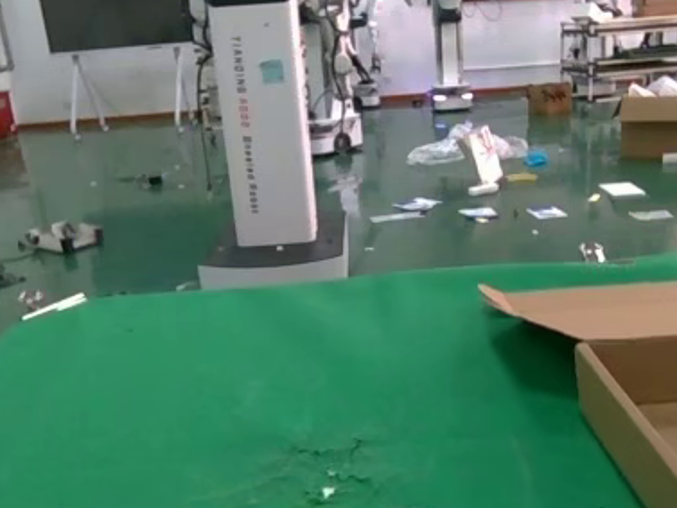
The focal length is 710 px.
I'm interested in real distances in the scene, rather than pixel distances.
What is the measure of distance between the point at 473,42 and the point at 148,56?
284.3cm

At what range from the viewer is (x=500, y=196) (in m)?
3.71

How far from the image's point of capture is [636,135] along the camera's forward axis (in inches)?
166.59

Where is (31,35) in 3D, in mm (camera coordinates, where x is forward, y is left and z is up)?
(6343, 2723, 1944)

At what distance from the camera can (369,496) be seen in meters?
0.45

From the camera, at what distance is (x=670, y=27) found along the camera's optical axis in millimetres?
5260

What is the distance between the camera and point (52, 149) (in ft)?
19.35

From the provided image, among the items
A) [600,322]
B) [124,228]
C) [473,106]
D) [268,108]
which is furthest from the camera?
[473,106]

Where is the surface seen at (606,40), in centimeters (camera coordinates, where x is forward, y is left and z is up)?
(550.5, -210.7, 168.0)

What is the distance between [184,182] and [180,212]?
2.094ft

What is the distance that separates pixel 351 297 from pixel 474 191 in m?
3.20

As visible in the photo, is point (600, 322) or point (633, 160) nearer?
point (600, 322)

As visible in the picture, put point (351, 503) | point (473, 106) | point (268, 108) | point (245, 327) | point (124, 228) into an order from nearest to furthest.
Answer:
point (351, 503) → point (245, 327) → point (268, 108) → point (124, 228) → point (473, 106)

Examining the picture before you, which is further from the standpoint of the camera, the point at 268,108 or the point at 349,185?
the point at 349,185

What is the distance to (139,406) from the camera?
1.927 feet

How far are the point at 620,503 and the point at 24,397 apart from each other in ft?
1.60

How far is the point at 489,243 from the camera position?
3.10 meters

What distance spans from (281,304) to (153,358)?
15.3cm

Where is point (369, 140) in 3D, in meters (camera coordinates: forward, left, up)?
(5.104, -0.223, 0.812)

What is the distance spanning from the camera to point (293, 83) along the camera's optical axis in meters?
2.26

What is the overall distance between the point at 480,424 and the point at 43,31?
672.1 centimetres

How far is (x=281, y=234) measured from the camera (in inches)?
94.88
